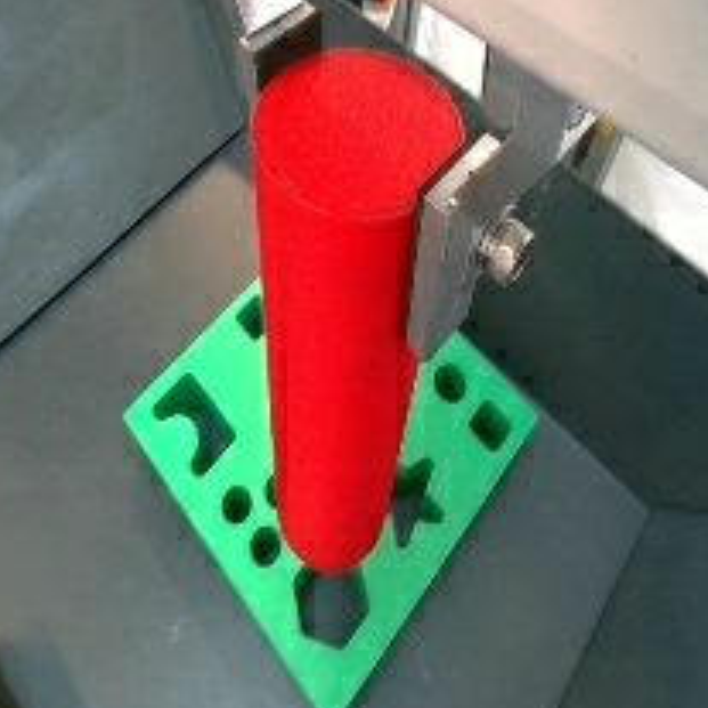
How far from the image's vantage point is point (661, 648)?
0.367 metres

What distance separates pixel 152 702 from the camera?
1.226 feet

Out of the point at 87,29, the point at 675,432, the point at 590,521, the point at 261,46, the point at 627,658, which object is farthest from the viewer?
the point at 87,29

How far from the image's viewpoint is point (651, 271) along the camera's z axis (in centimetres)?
36.9

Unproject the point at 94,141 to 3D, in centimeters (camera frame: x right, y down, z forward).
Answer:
(-25.5, -15.7, 51.0)

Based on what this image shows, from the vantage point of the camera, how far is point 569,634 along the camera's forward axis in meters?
0.405

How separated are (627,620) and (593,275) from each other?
0.625ft

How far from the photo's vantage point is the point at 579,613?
1.349 feet

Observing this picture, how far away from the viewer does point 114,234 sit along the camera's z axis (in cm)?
52.4

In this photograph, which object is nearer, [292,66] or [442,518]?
[292,66]

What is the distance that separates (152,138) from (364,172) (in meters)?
0.491

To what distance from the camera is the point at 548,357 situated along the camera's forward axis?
45.4 centimetres

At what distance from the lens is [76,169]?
0.503 metres

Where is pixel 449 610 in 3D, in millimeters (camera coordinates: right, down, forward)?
(72, 146, 408)

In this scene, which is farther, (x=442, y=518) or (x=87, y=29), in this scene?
(x=87, y=29)

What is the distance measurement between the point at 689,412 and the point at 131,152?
521 millimetres

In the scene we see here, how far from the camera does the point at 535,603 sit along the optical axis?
413 mm

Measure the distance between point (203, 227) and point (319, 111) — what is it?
443mm

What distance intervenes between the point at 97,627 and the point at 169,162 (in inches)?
13.58

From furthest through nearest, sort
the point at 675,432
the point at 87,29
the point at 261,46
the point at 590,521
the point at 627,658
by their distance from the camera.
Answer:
the point at 87,29
the point at 590,521
the point at 675,432
the point at 627,658
the point at 261,46

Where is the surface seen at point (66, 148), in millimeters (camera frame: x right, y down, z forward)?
(-276, -148, 498)

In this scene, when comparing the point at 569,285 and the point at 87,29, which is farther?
the point at 87,29

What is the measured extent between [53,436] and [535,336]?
417mm
